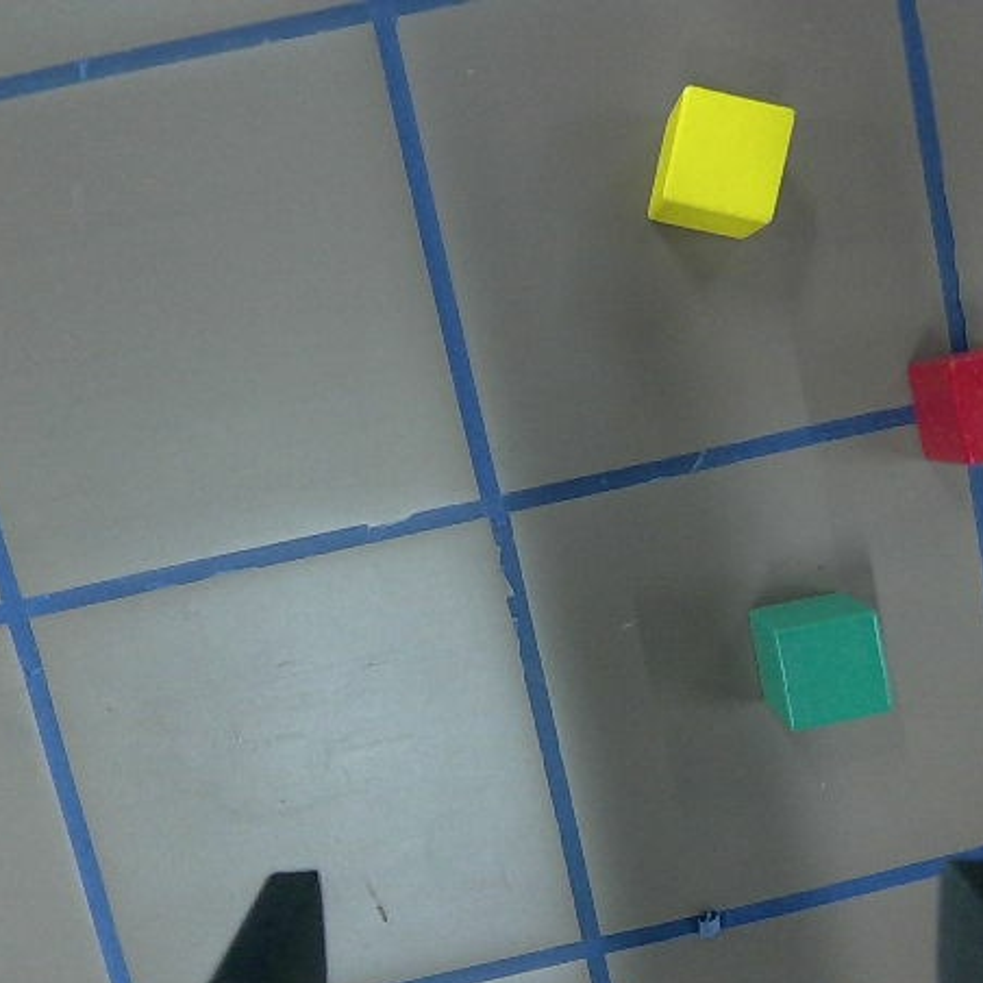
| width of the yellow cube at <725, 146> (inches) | 2.1 |
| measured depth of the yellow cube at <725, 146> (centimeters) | 43.0 |
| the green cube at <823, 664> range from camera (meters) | 0.467 |
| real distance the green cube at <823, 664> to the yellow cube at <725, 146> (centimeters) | 23.5 |
